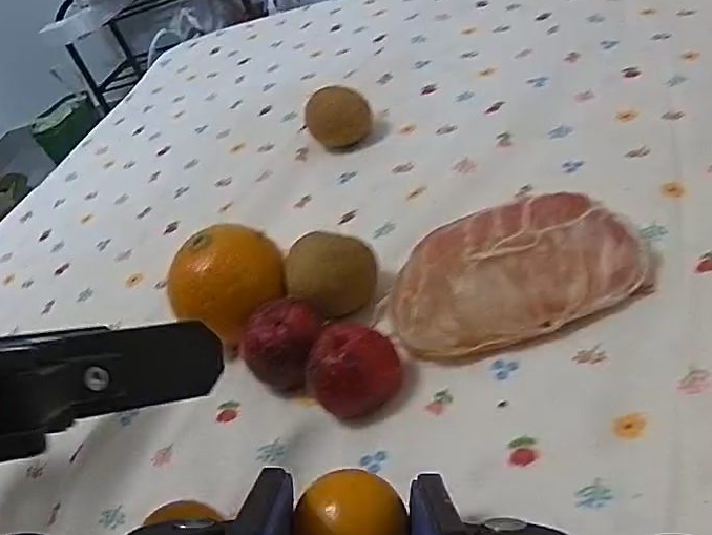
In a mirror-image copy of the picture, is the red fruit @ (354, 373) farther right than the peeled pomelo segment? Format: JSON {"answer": "yes"}
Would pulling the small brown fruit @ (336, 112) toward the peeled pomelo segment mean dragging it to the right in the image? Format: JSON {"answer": "yes"}
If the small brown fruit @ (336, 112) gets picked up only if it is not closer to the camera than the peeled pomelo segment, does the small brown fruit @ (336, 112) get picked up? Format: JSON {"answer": "yes"}
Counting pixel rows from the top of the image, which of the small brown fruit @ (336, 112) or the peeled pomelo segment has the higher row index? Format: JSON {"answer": "the peeled pomelo segment"}
